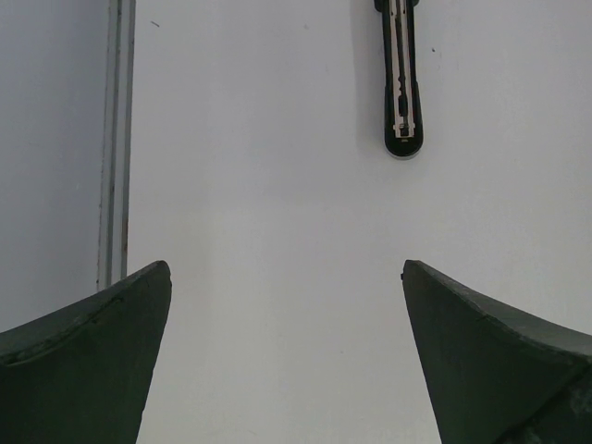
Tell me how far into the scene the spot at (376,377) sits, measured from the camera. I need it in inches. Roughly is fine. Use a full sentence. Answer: The spot at (376,377) appears at a camera distance of 12 inches.
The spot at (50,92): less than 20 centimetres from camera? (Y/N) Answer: N
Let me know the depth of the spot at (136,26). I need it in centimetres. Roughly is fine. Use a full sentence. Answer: The distance from the camera to the spot at (136,26) is 40 centimetres.
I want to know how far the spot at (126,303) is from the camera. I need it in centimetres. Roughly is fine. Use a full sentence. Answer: From where the picture was taken, the spot at (126,303) is about 11 centimetres away.
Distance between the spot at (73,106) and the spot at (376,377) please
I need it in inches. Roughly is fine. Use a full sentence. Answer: The 3D distance between the spot at (73,106) and the spot at (376,377) comes to 15 inches.
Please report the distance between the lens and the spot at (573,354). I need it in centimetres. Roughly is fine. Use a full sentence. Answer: From the viewpoint of this photo, the spot at (573,354) is 6 centimetres away.
